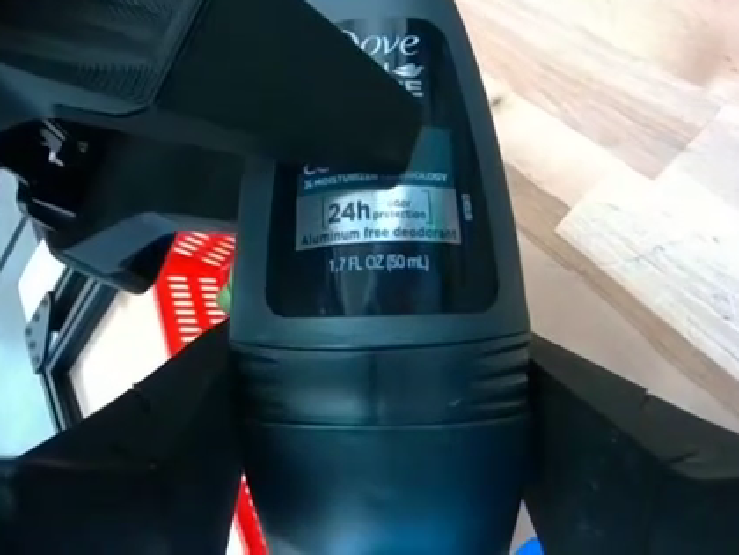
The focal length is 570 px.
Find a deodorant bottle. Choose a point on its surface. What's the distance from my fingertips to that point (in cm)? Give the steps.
Where the fingertips would meet: pixel (372, 343), depth ~ 11.0 cm
Deodorant bottle: pixel (379, 326), depth ~ 7.7 cm
Ahead = object depth - fingertip depth = 7.7 - 11.0 = -3.3 cm
Right of the fingertips ~ -0.2 cm
Down from the fingertips ~ -0.8 cm
Distance = sqrt(ahead**2 + right**2 + down**2) = sqrt((-3.3)**2 + (-0.2)**2 + (-0.8)**2) = 3.4 cm
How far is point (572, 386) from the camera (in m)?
0.076
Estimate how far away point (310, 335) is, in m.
0.079
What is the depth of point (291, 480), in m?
0.079
